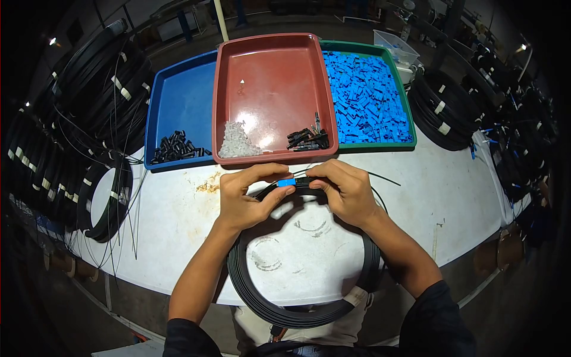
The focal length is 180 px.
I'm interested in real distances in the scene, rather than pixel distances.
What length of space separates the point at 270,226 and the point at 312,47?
450 mm

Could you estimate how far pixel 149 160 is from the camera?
39.4 cm

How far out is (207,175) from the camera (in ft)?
1.303

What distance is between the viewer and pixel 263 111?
16.52 inches

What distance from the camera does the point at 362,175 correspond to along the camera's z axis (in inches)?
9.09

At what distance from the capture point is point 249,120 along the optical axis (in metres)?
0.418

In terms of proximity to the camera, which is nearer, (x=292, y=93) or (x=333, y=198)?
(x=333, y=198)

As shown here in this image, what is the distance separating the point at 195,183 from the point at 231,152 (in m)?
0.113

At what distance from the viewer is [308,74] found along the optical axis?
1.363 ft

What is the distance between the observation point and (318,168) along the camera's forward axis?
0.247 meters

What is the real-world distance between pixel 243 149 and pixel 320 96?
221 mm

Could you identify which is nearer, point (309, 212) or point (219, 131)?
point (309, 212)

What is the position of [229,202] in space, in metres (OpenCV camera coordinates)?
(-0.073, 0.030, 0.238)

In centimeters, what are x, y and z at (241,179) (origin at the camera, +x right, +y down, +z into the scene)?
(-5.4, -0.1, 22.9)

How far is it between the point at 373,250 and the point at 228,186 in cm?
25.8

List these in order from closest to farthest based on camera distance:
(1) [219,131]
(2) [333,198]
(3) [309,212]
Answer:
(2) [333,198]
(3) [309,212]
(1) [219,131]

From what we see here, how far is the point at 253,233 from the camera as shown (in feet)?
1.094

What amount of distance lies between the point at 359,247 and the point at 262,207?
0.204 m

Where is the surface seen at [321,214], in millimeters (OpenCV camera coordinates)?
(73, 65, 346)

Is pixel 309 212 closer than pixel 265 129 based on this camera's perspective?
Yes

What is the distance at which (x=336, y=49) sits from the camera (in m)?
0.402

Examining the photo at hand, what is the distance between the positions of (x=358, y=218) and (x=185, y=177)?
384 mm

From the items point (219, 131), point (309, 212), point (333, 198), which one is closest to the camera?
point (333, 198)
